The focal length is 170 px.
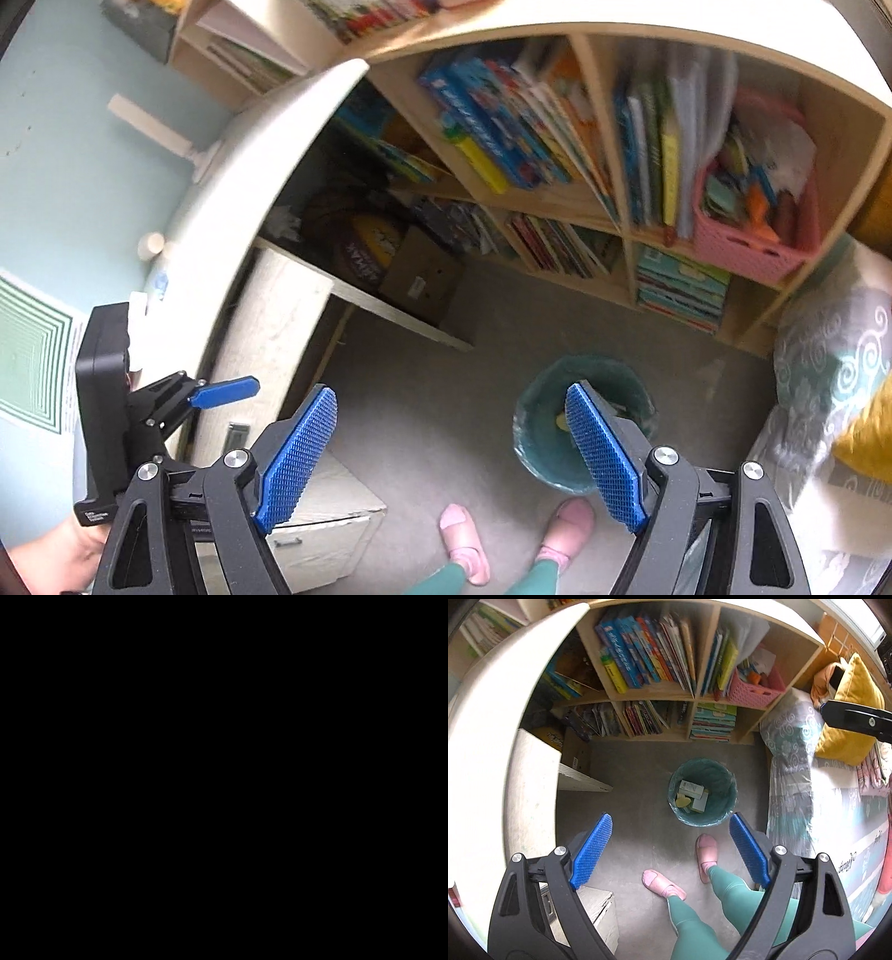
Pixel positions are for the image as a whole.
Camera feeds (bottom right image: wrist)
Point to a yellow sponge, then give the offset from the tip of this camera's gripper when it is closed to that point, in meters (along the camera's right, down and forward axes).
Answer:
(683, 803), offset (0.057, 0.094, 0.620)

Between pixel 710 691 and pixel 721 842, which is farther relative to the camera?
pixel 721 842

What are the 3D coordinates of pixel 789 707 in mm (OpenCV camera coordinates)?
(450, -252, 492)

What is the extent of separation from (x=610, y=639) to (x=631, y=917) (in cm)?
115.5

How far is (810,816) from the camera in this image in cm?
40.6

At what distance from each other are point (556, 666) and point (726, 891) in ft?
2.867

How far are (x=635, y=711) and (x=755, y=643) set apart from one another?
1.636ft

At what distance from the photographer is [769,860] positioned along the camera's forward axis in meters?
0.061

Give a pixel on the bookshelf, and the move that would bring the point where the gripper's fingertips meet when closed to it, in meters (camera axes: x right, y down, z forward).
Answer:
(651, 696), offset (-0.062, -0.288, 0.385)

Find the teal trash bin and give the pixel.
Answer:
(721, 776)

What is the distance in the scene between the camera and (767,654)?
401mm

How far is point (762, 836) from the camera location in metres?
0.078

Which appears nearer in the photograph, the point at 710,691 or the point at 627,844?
the point at 710,691

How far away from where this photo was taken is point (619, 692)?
504mm

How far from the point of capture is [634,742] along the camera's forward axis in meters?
0.858

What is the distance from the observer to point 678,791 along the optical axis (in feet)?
2.431

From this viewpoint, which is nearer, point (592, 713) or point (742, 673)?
point (742, 673)

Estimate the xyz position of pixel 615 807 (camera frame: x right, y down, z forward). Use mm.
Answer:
(-262, 159, 785)

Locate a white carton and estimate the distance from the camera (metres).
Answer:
(691, 789), 0.740 metres

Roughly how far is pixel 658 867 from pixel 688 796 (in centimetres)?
37.3

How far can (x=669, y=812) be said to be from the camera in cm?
79.1
